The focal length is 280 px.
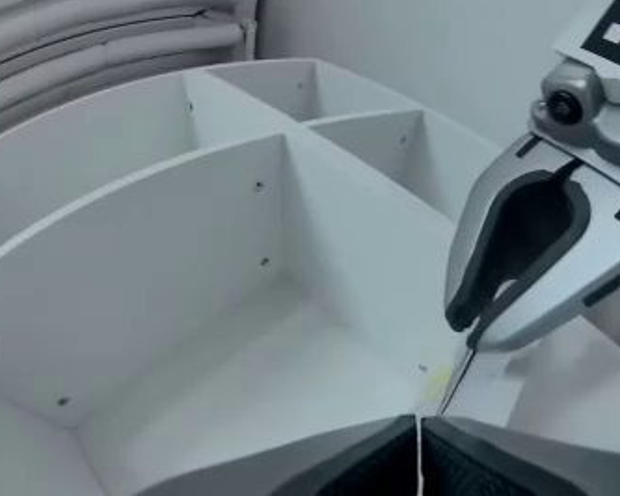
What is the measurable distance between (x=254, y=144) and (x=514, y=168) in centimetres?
25.6

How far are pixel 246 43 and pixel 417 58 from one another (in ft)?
2.342

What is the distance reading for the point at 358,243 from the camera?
0.996 ft

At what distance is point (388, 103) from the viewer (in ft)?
1.691

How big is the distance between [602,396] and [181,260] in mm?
465

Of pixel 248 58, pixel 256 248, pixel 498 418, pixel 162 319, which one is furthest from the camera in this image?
pixel 248 58

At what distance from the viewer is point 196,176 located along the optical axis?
0.284 meters

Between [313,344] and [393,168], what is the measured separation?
1.147 feet

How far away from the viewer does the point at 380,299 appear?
0.320 meters

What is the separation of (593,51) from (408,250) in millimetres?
208

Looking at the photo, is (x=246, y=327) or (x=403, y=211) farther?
(x=246, y=327)

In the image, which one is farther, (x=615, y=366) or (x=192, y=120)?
(x=192, y=120)

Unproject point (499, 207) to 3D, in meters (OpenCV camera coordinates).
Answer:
(0.093, -0.023, 0.119)

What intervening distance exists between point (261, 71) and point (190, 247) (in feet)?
1.384

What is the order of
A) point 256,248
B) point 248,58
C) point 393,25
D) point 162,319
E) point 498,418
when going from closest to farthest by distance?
point 498,418, point 162,319, point 256,248, point 393,25, point 248,58

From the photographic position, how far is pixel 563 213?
0.109m

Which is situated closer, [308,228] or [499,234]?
[499,234]

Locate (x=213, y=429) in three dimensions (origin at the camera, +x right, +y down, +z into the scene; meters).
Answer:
(-0.133, 0.214, 0.320)

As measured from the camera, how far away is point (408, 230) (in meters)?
0.242

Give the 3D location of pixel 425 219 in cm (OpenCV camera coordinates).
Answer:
(9.6, -2.7, 22.7)

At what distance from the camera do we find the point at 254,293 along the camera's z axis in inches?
17.99

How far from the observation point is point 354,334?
40.5 centimetres

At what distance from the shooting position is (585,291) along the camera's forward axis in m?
0.070
